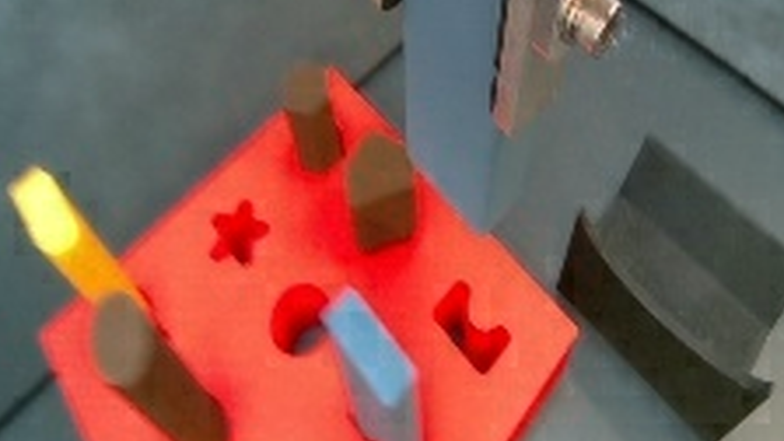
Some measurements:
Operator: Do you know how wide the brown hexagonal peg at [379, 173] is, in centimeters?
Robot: Roughly 3.8 cm
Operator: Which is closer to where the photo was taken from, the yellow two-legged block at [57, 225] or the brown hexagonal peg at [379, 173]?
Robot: The yellow two-legged block
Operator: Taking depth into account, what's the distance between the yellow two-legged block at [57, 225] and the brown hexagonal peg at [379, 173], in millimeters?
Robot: Roughly 158 mm
